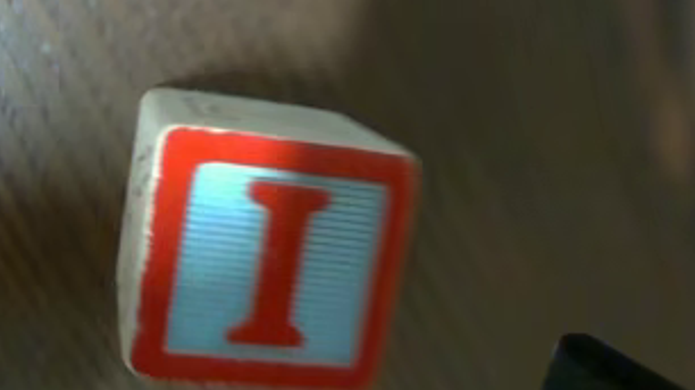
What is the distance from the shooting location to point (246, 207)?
0.270 feet

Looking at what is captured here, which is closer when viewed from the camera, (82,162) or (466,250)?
(82,162)

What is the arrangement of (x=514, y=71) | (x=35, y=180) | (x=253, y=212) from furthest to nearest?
(x=514, y=71) → (x=35, y=180) → (x=253, y=212)

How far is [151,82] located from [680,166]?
9.1 cm

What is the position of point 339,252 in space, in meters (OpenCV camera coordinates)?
(-0.001, 0.007, 0.087)

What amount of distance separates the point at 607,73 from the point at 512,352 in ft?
0.163

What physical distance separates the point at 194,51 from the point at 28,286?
0.143 ft

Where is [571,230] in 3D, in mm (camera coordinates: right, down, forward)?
(37, 5, 134)

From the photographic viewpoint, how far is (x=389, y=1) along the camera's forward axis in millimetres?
113

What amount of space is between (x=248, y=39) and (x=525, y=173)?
52 millimetres

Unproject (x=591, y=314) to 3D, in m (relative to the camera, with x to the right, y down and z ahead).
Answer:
(0.041, 0.020, 0.140)

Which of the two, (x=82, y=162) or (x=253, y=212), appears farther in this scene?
(x=82, y=162)

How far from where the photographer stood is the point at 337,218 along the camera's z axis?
0.086m

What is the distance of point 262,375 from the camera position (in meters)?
0.088

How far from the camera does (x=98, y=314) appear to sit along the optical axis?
111 millimetres

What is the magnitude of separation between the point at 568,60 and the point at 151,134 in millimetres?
73

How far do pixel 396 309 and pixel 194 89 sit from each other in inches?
1.96

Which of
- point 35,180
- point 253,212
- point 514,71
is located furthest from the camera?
point 514,71

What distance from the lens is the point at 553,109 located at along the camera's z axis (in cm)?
12.7

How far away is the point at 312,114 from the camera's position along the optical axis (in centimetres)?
10.6

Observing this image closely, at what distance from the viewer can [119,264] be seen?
10.5 centimetres

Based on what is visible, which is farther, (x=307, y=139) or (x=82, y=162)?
(x=82, y=162)

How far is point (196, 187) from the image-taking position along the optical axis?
0.261ft
